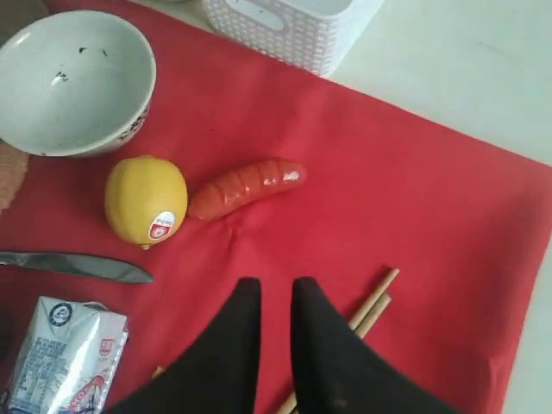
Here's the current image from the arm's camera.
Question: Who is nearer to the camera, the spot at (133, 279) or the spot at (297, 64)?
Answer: The spot at (133, 279).

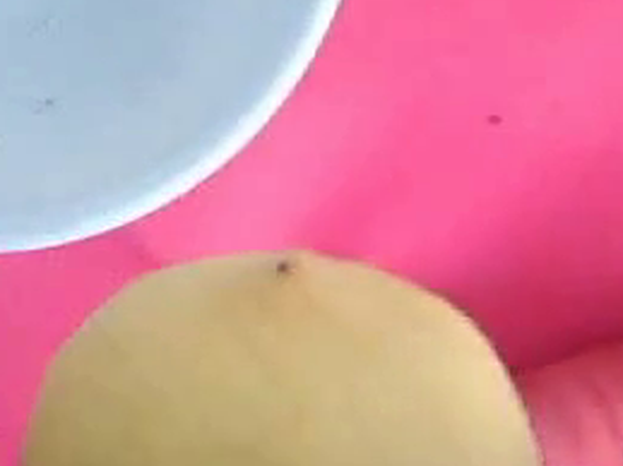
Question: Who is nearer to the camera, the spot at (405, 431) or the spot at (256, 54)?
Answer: The spot at (405, 431).

